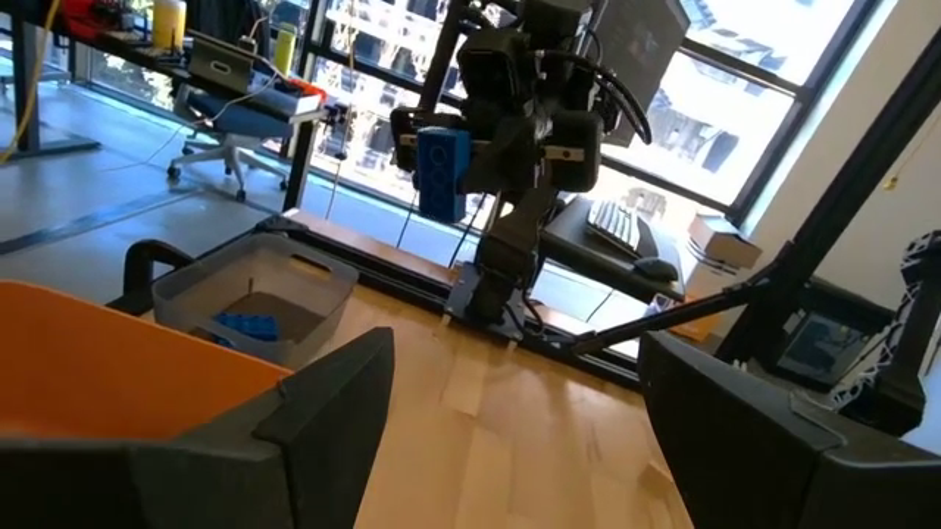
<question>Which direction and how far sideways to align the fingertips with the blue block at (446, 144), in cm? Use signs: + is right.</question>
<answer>-3.2</answer>
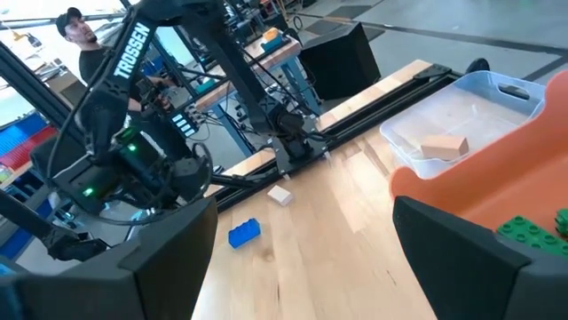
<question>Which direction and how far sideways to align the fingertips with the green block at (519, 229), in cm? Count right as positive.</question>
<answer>25.0</answer>
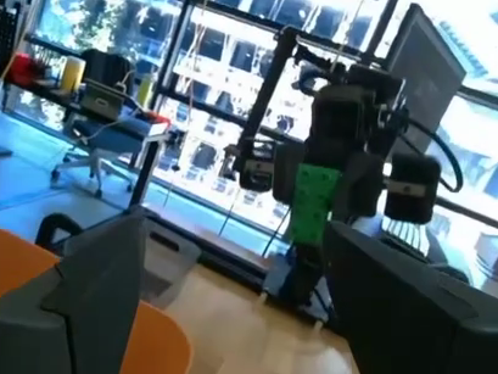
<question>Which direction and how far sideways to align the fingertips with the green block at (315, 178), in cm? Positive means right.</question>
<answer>10.4</answer>
